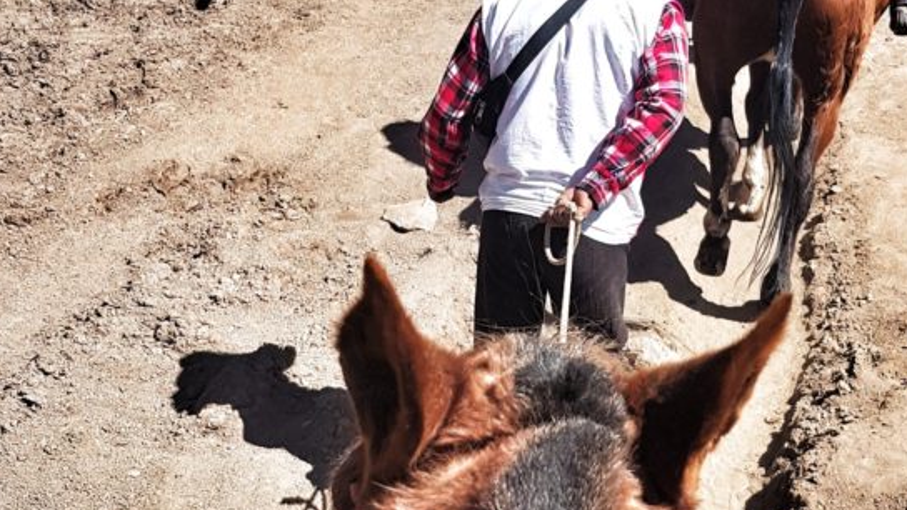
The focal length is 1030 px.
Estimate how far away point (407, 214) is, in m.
6.133
